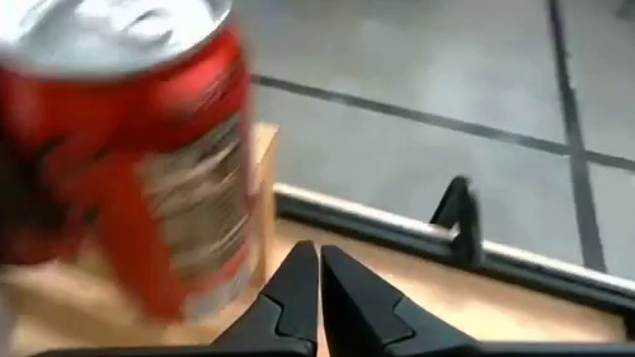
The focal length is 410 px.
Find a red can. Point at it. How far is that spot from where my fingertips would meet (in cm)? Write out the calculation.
Where the fingertips would meet: pixel (329, 259), depth ≈ 10.9 cm
Red can: pixel (116, 42), depth ≈ 9.1 cm
Ahead = object depth - fingertip depth = 9.1 - 10.9 = -1.8 cm
Right of the fingertips ≈ -4.9 cm
Down from the fingertips ≈ -5.1 cm
Total distance = √(ahead² + right² + down²) = √((-1.8)² + (-4.9)² + (-5.1)²) = 7.3 cm
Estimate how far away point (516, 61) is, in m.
2.177
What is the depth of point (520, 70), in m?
2.126
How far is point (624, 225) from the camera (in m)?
1.499
